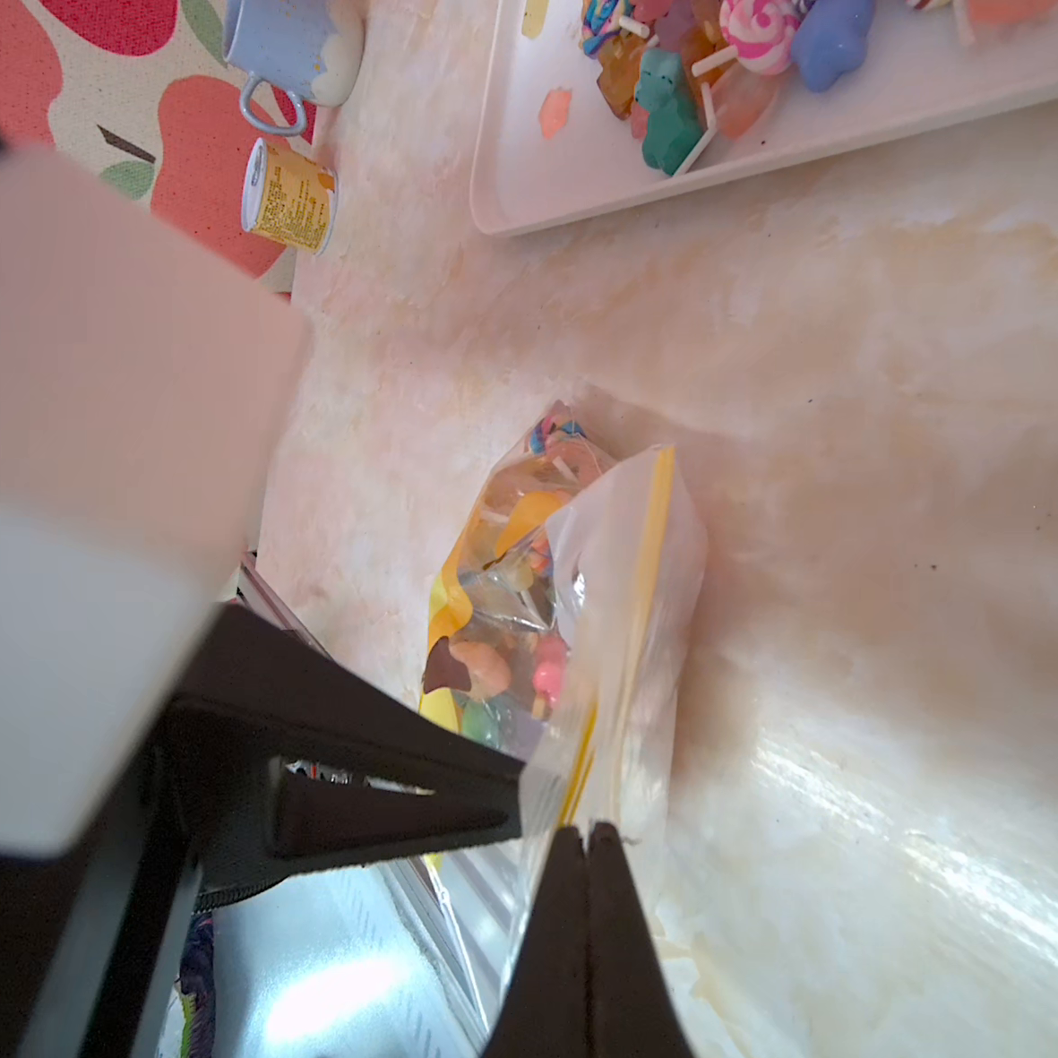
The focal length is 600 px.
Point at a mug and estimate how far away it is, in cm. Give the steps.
Pixel: (296, 42)
Opposite edges: (241, 68), (357, 68)
Size in pixels = 357 - 241 = 116 px
Physical size ≈ 9.3 cm
Distance from the camera = focal length × physical size / size in pixels = 600 × 9.3 / 116 = 48.1 cm
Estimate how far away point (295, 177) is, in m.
0.52
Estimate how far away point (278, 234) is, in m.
0.54
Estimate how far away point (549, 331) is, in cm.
28.7
